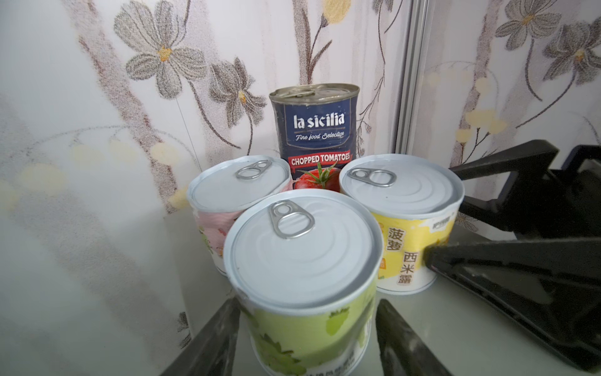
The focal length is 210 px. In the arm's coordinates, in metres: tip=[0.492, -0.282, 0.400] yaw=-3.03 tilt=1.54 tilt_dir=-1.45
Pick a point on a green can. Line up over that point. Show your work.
Green can: at (302, 260)
Going straight down, the gripper lands at: (305, 306)
Error right in the image ≈ 0.001 m
Error up in the image ≈ 0.007 m
Image right, in the arm's axes = (cos(yaw), sin(yaw)) = (cos(-3.03), sin(-3.03)) = (-0.994, -0.111)
Image up, in the arm's axes = (-sin(yaw), cos(yaw)) = (0.111, -0.994)
Move = error right × image right + error up × image up = 0.001 × (-0.994, -0.111) + 0.007 × (0.111, -0.994) = (0.000, -0.007) m
New position = tip + move = (0.492, -0.282) + (0.000, -0.007) = (0.492, -0.289) m
Distance to move = √(0.000² + (-0.007)²) = 0.007 m
Already lined up (within 0.02 m)? 0.007 < 0.02, so yes
